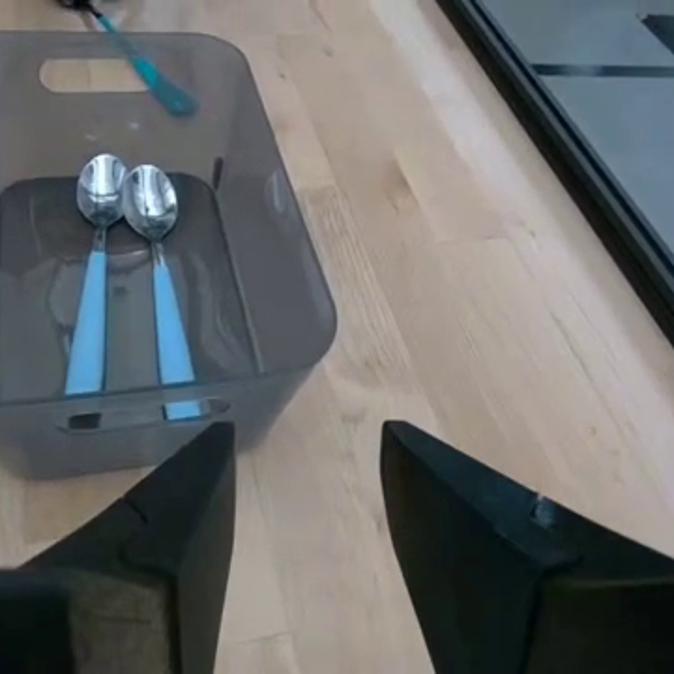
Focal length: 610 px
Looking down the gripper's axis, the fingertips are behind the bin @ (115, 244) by 9 inches.
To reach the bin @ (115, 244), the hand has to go left.
